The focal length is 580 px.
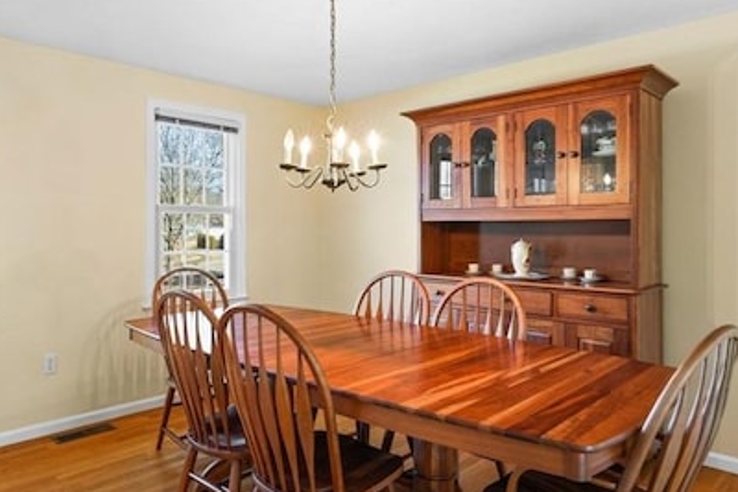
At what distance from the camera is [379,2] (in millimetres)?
2805

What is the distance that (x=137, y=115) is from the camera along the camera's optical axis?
3731 mm

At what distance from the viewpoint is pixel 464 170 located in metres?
3.71

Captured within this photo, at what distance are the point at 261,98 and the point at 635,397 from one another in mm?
3593

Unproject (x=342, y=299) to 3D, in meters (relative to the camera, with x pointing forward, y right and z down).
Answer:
(4.90, -0.24, 0.45)

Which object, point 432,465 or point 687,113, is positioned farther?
point 687,113

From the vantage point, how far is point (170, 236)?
4015 millimetres

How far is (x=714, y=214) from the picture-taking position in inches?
125

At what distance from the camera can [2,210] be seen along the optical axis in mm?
3109

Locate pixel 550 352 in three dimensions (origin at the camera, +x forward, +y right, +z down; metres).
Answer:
(2.27, 0.68, 0.40)

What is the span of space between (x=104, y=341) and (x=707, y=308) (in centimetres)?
350

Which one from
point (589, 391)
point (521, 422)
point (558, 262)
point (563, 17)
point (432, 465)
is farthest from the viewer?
point (558, 262)

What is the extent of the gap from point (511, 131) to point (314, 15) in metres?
1.34

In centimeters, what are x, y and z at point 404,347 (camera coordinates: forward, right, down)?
(234, 14, 40)

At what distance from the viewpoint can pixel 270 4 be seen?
2.77m

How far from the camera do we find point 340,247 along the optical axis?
4.91 m

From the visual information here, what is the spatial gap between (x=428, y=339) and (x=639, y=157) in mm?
1505

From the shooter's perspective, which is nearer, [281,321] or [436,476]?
[281,321]

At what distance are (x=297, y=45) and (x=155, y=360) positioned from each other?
7.55ft

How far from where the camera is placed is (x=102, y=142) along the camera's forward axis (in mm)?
3550

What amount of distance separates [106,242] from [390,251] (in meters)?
2.10

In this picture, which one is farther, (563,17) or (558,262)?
(558,262)

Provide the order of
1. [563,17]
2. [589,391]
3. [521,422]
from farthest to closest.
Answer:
[563,17]
[589,391]
[521,422]
